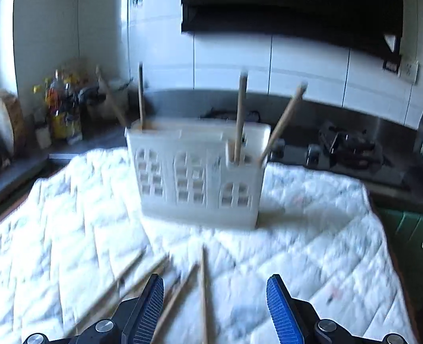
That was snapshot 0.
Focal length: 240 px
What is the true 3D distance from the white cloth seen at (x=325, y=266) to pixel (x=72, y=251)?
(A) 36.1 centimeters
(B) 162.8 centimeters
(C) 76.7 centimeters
A
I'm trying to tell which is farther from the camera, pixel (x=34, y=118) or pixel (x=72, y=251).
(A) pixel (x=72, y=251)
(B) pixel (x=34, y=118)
B
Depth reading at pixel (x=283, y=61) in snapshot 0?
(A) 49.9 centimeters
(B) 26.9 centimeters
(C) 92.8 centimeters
C
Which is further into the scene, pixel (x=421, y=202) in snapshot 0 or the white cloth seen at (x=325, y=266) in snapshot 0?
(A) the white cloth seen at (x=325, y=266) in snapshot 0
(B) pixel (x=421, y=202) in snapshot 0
B
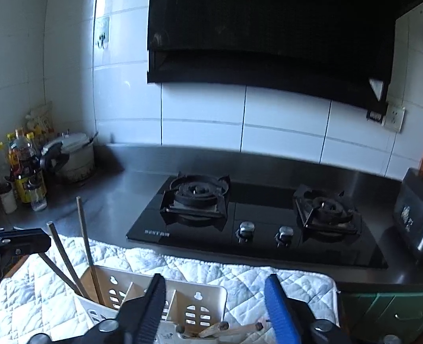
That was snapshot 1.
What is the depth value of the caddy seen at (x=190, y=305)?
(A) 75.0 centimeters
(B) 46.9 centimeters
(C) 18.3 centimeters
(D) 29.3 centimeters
D
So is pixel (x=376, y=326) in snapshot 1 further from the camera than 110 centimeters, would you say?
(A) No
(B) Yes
A
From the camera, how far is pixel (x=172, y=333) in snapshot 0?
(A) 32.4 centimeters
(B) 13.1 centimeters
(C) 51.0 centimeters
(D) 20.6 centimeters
D
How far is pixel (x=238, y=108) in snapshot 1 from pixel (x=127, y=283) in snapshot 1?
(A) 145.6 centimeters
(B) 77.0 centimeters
B
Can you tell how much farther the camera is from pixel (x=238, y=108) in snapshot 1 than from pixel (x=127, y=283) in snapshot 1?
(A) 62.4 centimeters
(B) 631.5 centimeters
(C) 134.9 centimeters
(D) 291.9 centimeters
A
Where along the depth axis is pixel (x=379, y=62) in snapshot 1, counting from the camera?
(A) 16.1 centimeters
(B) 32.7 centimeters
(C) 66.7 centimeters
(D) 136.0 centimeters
C
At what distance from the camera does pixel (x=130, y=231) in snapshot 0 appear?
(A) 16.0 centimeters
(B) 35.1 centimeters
B
